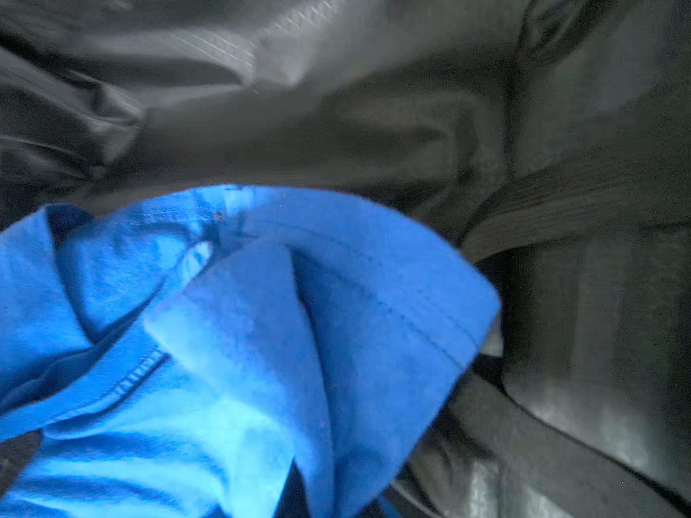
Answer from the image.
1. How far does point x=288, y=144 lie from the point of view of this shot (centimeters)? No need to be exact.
Roughly 17 centimeters.
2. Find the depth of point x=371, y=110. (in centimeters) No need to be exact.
Somewhere near 15 centimeters.
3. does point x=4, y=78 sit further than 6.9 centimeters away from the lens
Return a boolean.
True
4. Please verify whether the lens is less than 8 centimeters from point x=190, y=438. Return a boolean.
False
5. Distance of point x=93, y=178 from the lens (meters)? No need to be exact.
Approximately 0.22 meters.
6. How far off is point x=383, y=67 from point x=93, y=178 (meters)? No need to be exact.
My estimate is 0.24 meters.
